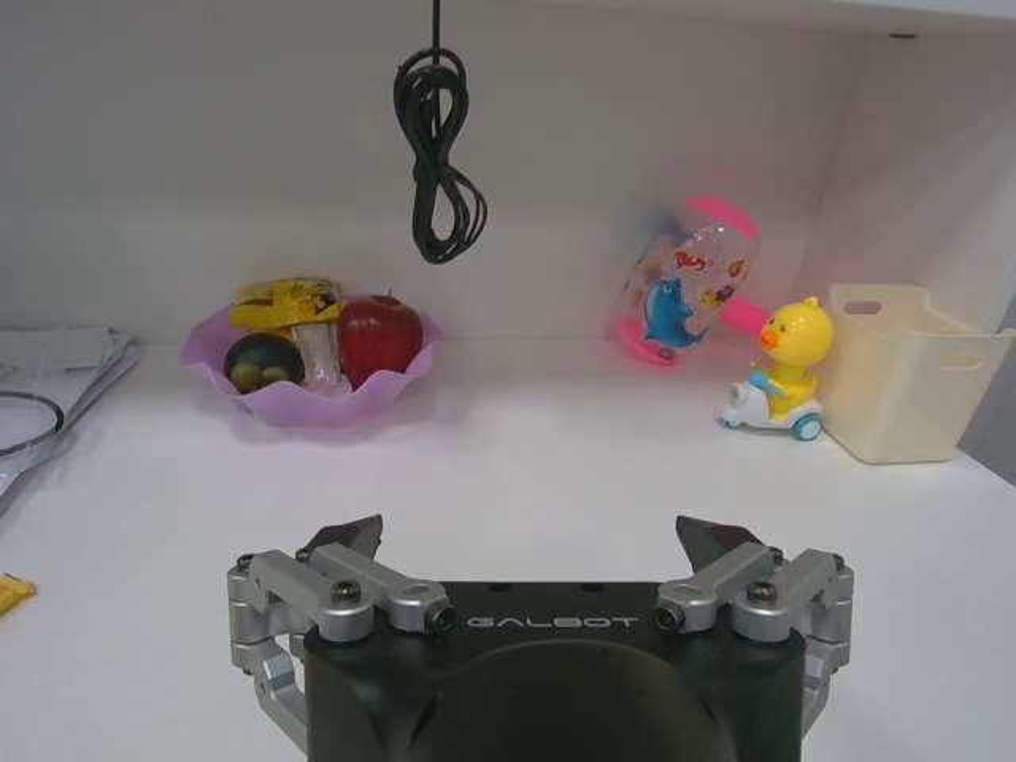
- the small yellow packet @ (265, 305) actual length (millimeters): 88
